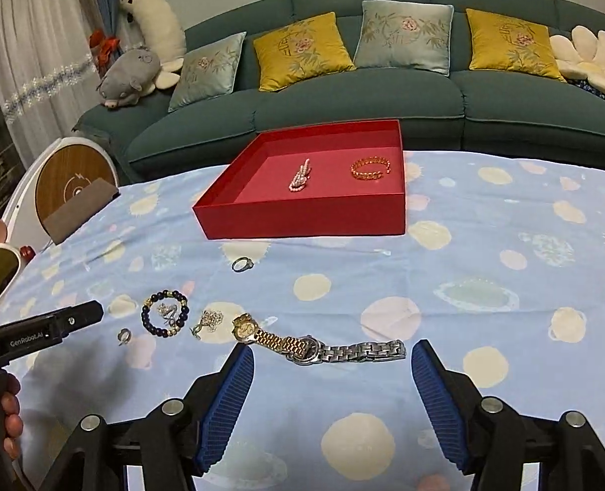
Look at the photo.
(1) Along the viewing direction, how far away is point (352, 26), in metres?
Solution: 1.171 m
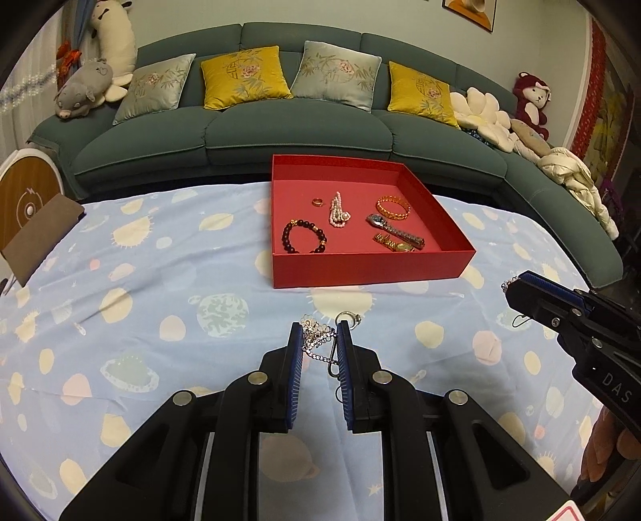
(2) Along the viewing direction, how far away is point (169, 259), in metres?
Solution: 0.255 m
